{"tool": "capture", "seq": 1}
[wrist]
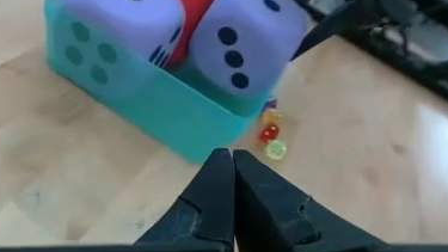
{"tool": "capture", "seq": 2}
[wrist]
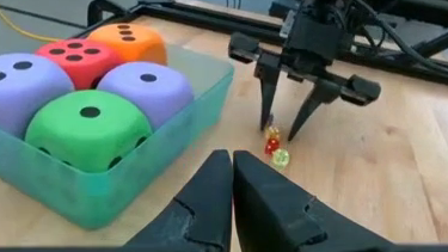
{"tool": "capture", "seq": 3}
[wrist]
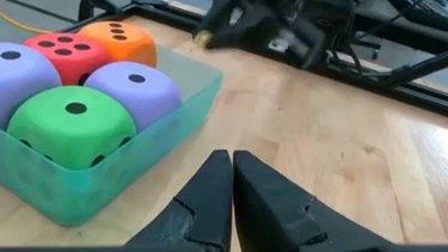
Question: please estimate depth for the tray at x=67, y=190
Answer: It's roughly 28.4 centimetres from the lens.

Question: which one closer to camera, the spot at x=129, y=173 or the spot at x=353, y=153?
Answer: It's the spot at x=129, y=173.

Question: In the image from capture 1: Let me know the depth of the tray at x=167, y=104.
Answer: The depth is 27.7 centimetres.

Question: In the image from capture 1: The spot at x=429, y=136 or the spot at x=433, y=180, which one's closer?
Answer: It looks like the spot at x=433, y=180 is nearer.

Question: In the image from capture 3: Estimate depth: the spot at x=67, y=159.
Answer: 28.2 centimetres or so.

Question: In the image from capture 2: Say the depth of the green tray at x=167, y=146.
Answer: Roughly 37.0 centimetres.

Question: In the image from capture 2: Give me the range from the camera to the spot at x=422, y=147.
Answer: 50.6 centimetres from the camera.

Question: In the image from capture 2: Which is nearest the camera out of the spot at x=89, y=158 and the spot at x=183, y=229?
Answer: The spot at x=183, y=229 is the nearer one.

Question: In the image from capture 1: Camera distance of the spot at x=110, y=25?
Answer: It's about 25.7 centimetres away.

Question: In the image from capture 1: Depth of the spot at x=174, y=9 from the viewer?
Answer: 29.2 centimetres.

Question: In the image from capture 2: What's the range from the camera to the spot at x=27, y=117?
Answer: 30.4 centimetres, roughly.

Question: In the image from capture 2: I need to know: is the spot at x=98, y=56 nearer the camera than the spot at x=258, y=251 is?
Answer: no

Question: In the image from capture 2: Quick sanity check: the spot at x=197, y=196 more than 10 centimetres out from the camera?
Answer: no

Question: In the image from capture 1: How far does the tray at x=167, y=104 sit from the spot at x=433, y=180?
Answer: Looks like 33.2 centimetres.

